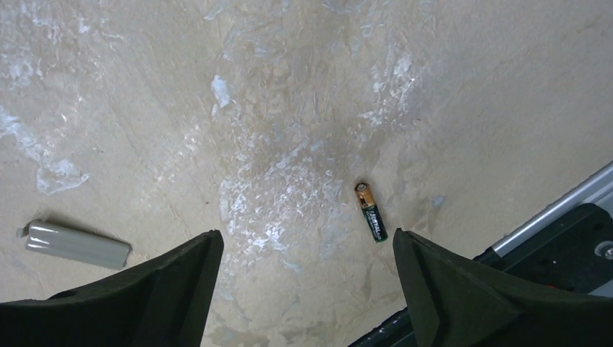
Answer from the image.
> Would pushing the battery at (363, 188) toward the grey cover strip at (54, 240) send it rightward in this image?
no
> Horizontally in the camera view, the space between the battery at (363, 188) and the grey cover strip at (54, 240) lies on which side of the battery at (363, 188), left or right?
left
